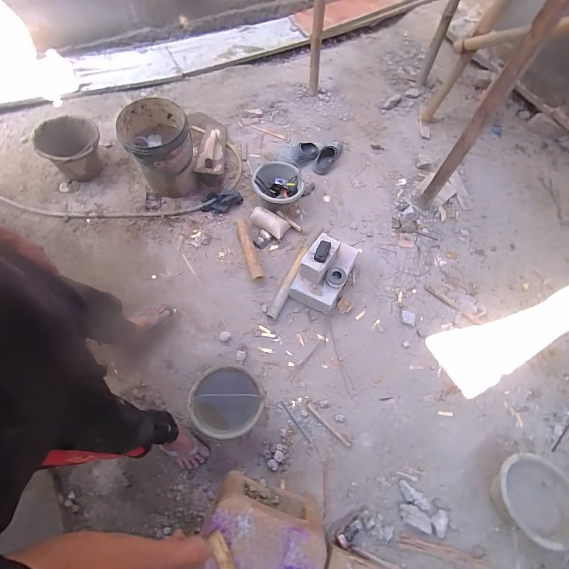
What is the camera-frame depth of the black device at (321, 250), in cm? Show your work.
Edge pixels: (326, 241), (318, 262)
True span across the view ≈ 9.7 cm
Apparent span = sqrt((326 - 318)^2 + (262 - 241)^2) = 22 px
Focal length ≈ 330 px
Depth = focal length * true span / apparent span = 330 * 9.7 / 22 = 145.5 cm
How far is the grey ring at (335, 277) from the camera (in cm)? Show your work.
Edge pixels: (325, 277), (347, 277)
True span across the view ≈ 9.5 cm
Apparent span = 347 - 325 = 22 px
Depth = focal length * true span / apparent span = 330 * 9.5 / 22 = 142.5 cm
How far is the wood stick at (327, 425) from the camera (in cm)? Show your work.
Edge pixels: (306, 403), (349, 447)
True span across the view ≈ 23.7 cm
Apparent span = sqrt((349 - 306)^2 + (447 - 403)^2) = 62 px
Depth = focal length * true span / apparent span = 330 * 23.7 / 62 = 126.1 cm
